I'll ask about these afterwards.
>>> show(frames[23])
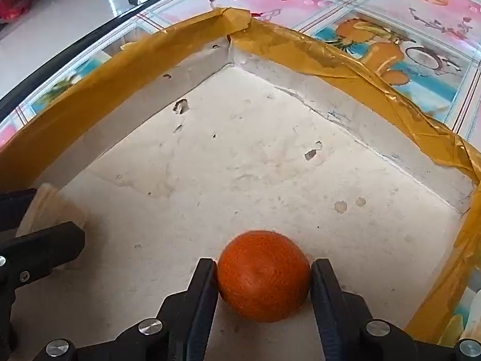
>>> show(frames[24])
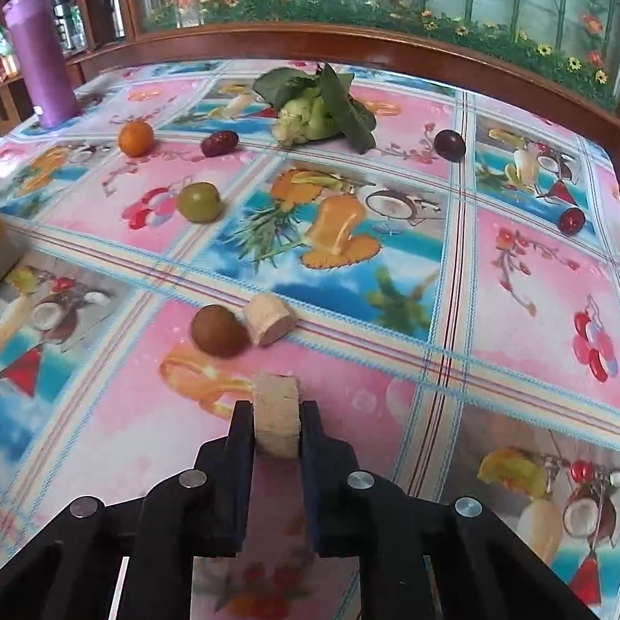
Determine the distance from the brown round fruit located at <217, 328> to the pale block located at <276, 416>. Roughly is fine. 0.04 m
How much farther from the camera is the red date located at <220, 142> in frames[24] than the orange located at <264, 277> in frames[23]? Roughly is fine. 0.14 m
